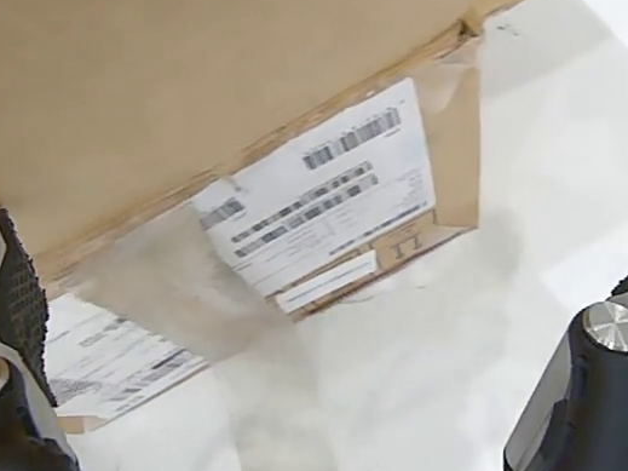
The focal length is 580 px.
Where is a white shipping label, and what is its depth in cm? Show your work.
Pixel: (352, 177)
Edges: (219, 253), (425, 138)
Span in the image = √((425 - 219)² + (253 - 138)²) = 236 px
Physical span ≈ 8.0 cm
Distance = focal length × physical span / span in the image = 580 × 8.0 / 236 = 19.7 cm
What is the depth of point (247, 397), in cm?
28.6
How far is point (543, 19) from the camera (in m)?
0.342
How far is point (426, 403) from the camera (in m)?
0.267
